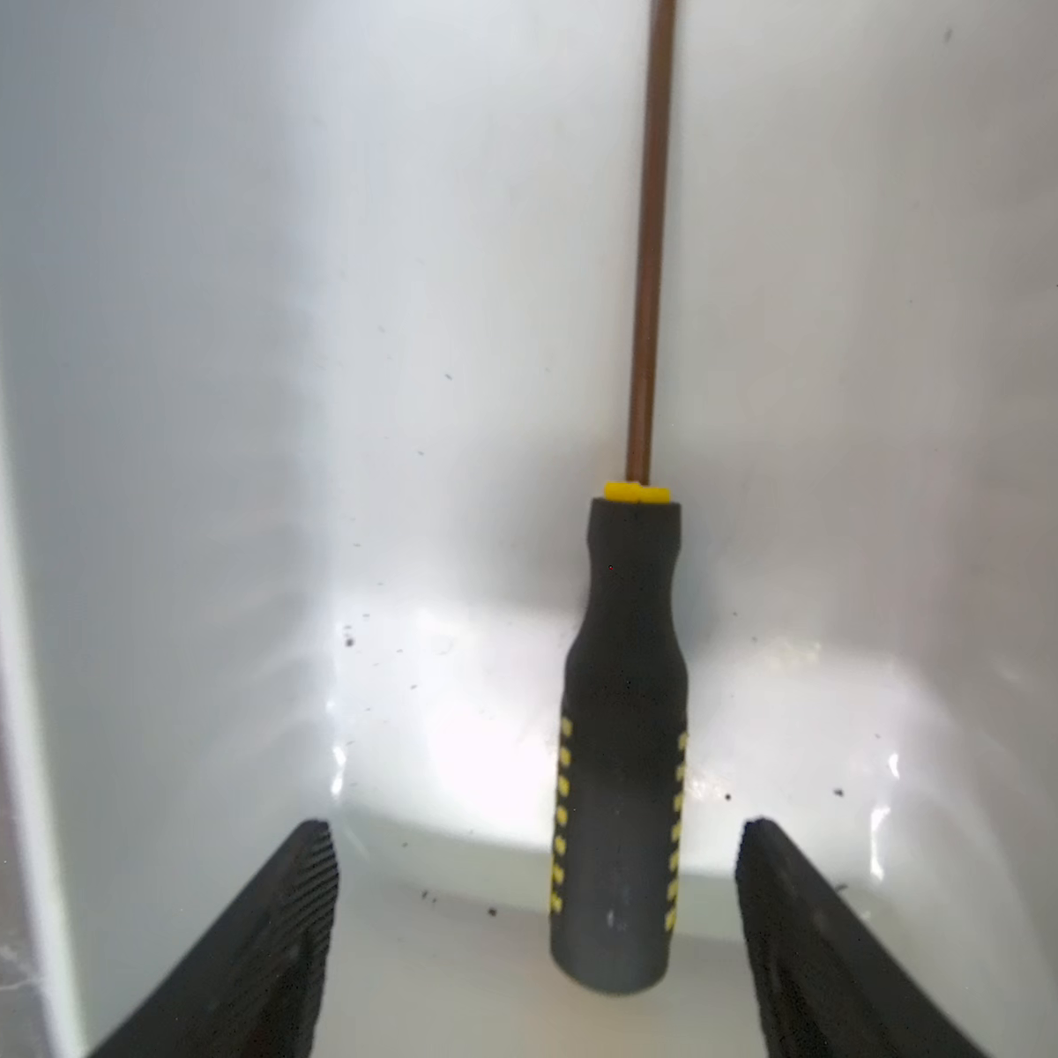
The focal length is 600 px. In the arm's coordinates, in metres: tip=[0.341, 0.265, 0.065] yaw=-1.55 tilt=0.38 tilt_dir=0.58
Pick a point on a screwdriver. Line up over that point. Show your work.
Screwdriver: at (622, 696)
Spot straight below the gripper: (570, 771)
Offset right in the image ≈ 0.010 m
Offset up in the image ≈ 0.015 m
Image right, in the arm's axes = (cos(yaw), sin(yaw)) = (cos(-1.55), sin(-1.55)) = (0.021, -1.000)
Image up, in the arm's axes = (-sin(yaw), cos(yaw)) = (1.000, 0.021)
Move = offset right × image right + offset up × image up = 0.010 × (0.021, -1.000) + 0.015 × (1.000, 0.021) = (0.015, -0.010) m
Target = tip + move = (0.341, 0.265) + (0.015, -0.010) = (0.356, 0.255) m
Length of the move = √(0.015² + (-0.010)²) = 0.018 m
Lined up before the move (within 0.02 m)? 0.018 < 0.02, so yes
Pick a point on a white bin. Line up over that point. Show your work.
White bin: at (270, 509)
Spot straight below the gripper: (570, 771)
Offset right in the image ≈ -0.070 m
Offset up in the image ≈ 0.044 m
Image right, in the arm's axes = (cos(yaw), sin(yaw)) = (cos(-1.55), sin(-1.55)) = (0.021, -1.000)
Image up, in the arm's axes = (-sin(yaw), cos(yaw)) = (1.000, 0.021)
Move = offset right × image right + offset up × image up = -0.070 × (0.021, -1.000) + 0.044 × (1.000, 0.021) = (0.043, 0.071) m
Target = tip + move = (0.341, 0.265) + (0.043, 0.071) = (0.384, 0.336) m
Length of the move = √(0.043² + 0.071²) = 0.083 m
Lined up before the move (within 0.02 m)? 0.083 ≥ 0.02, so no
